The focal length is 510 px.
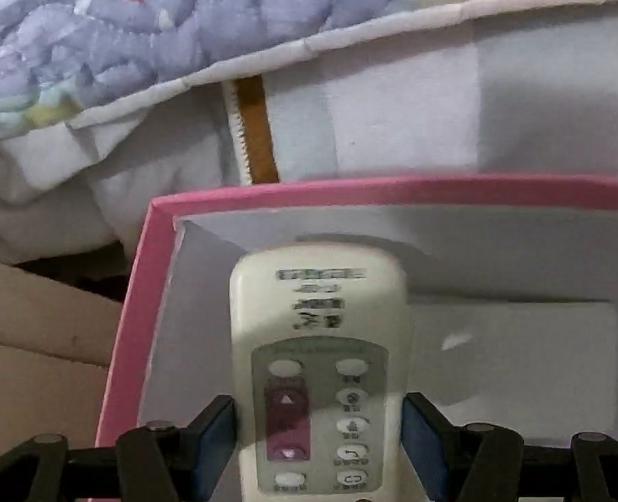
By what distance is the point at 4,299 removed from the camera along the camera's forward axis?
0.605 ft

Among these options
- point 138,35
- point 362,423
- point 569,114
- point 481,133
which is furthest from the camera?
point 481,133

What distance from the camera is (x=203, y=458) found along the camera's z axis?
0.327ft

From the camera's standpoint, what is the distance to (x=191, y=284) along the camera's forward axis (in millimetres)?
174

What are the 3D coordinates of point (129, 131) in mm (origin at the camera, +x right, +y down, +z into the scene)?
(-74, -50, 198)

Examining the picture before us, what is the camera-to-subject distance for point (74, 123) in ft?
0.591

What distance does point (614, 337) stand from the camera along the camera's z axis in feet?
0.522

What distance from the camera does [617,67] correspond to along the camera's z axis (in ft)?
0.524

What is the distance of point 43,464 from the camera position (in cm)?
7.4

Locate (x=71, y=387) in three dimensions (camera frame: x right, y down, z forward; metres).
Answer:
(-0.111, 0.062, 0.213)

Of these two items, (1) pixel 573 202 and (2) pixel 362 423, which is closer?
(1) pixel 573 202

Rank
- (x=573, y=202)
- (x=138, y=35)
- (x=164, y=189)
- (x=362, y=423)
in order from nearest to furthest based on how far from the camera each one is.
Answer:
(x=573, y=202) → (x=362, y=423) → (x=138, y=35) → (x=164, y=189)

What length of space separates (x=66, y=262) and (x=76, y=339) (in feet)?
0.203

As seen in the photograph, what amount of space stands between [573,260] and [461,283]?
47 millimetres

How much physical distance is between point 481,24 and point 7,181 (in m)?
0.211

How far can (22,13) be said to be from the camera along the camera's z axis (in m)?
0.135

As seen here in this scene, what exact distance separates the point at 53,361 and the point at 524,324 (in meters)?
0.197

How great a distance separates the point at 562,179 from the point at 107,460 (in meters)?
0.107

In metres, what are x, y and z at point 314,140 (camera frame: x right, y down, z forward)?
(0.002, -0.051, 0.232)

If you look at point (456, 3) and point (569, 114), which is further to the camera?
point (569, 114)

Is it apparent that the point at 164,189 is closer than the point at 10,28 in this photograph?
No

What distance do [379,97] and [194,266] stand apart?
0.104 meters

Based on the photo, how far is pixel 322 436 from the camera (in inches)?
4.95
